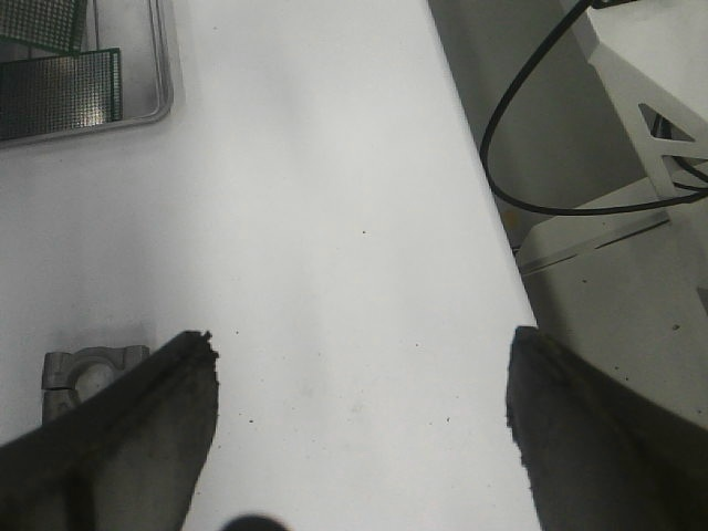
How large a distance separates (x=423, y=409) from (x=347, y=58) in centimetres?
22.6

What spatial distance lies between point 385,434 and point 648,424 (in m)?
0.223

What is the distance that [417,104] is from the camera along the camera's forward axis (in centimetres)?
34.9

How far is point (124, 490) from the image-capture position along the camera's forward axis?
0.077 m

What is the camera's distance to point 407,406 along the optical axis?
0.288 meters

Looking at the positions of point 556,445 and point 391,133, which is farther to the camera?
point 391,133

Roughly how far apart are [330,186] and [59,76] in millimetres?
189

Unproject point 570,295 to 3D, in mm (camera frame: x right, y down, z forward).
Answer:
(269, 69, 681)

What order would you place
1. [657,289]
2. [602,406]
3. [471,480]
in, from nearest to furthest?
[602,406], [471,480], [657,289]

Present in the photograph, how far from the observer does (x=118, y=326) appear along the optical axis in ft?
0.986

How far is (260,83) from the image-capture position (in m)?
0.353

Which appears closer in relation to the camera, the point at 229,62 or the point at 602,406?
the point at 602,406

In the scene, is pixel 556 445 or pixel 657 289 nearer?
pixel 556 445

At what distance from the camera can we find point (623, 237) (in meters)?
0.630

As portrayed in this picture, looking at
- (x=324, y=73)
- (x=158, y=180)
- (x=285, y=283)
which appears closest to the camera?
(x=285, y=283)

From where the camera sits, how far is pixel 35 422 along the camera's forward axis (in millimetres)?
284

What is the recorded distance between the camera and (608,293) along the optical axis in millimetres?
625

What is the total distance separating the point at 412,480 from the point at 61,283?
0.721ft

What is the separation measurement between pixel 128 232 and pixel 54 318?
0.060 m

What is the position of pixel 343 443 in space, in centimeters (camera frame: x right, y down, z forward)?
(-0.6, 10.5, 28.2)

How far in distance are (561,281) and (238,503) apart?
53.6 centimetres

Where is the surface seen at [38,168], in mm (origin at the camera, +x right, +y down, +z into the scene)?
(-192, -44, 331)

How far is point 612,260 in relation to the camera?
24.37 inches
